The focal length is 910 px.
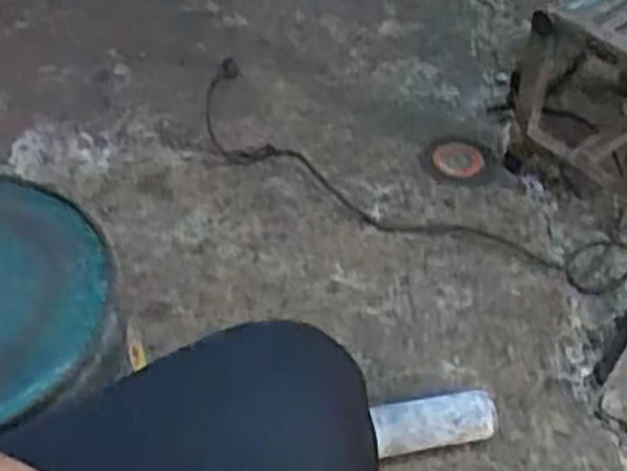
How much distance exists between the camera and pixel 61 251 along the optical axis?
0.670m

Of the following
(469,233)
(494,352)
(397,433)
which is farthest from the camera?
(469,233)

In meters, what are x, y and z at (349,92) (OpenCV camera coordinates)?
(0.055, -0.218, 1.371)

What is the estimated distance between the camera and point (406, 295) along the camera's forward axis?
107.8 cm

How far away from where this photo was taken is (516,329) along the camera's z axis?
1.047 m

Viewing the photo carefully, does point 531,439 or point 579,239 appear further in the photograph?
point 579,239

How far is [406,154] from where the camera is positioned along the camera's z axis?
1.303 metres

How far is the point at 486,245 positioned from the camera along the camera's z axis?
1129 millimetres

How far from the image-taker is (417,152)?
4.272 feet

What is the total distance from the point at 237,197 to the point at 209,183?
45 millimetres

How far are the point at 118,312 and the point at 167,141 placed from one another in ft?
1.957

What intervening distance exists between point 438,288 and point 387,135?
312 mm

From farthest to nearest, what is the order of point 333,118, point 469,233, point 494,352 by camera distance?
point 333,118 > point 469,233 > point 494,352

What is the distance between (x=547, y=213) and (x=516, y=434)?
1.183 ft

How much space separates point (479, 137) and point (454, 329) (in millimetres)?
356

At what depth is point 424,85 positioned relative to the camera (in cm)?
138.4

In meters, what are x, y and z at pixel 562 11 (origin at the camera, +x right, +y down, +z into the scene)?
(0.310, -0.279, 1.102)

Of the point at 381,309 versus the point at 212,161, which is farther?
the point at 212,161

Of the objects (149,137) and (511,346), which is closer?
(511,346)

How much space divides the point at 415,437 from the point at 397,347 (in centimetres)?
14.6

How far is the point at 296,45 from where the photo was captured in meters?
1.399

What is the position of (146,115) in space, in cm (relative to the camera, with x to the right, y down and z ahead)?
(-22.8, -16.5, 125.8)

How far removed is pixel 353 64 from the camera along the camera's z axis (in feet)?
4.456
